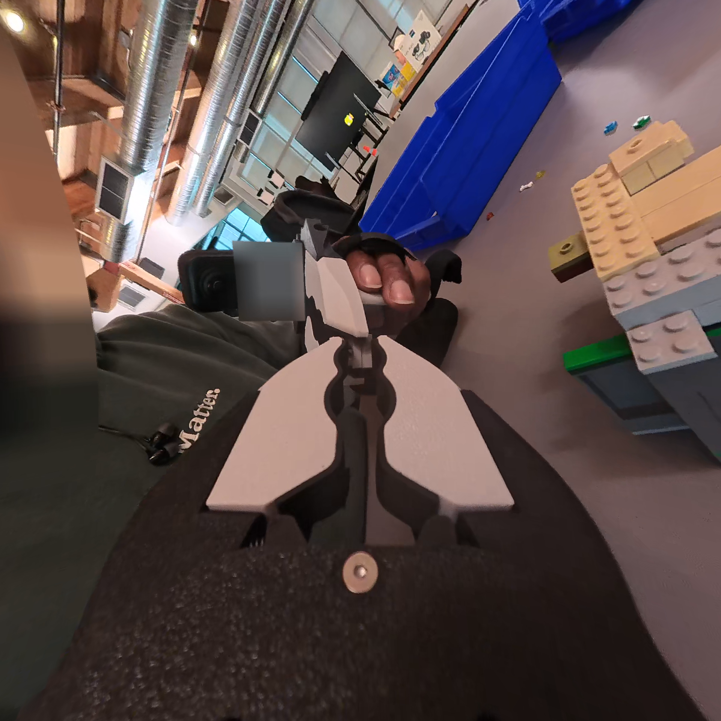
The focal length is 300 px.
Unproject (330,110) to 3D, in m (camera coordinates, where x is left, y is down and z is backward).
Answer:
(0.484, -4.055, -4.901)

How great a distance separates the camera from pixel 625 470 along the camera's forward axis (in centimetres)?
15.0

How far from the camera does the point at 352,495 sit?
11.45 inches

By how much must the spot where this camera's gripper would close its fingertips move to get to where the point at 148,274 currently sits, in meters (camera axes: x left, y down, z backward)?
(3.190, -1.280, -4.400)

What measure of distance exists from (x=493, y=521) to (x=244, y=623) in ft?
0.15

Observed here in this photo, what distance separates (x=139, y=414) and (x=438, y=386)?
0.895ft

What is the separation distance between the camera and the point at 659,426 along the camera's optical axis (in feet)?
0.45

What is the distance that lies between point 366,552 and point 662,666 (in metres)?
0.04

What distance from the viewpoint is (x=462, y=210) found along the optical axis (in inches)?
15.61

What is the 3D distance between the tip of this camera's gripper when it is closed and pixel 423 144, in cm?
58.4

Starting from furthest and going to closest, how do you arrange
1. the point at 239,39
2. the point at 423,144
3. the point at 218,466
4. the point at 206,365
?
1. the point at 239,39
2. the point at 423,144
3. the point at 206,365
4. the point at 218,466

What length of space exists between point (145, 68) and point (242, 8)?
6.424 ft

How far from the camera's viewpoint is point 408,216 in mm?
569

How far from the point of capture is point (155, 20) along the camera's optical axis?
2.54 meters

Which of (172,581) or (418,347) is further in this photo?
(418,347)

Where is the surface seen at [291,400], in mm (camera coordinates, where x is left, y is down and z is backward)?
(21, 12, -91)

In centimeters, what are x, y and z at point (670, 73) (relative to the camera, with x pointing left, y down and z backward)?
(-27.2, -25.2, -26.6)

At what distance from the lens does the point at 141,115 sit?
2.98 metres

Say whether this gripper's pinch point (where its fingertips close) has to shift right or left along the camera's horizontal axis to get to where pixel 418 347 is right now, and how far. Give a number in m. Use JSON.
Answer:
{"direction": "right", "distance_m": 0.063}

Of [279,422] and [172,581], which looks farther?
[279,422]

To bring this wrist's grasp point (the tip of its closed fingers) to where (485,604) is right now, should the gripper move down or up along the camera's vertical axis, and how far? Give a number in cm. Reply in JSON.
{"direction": "down", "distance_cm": 4.6}

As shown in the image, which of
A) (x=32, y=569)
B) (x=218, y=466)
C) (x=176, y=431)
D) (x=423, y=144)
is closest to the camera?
(x=218, y=466)

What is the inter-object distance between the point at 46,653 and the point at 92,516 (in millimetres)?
69

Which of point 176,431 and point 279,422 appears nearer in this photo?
point 279,422

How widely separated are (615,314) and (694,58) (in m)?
0.34

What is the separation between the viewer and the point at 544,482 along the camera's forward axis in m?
0.07

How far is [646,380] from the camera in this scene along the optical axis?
0.386ft
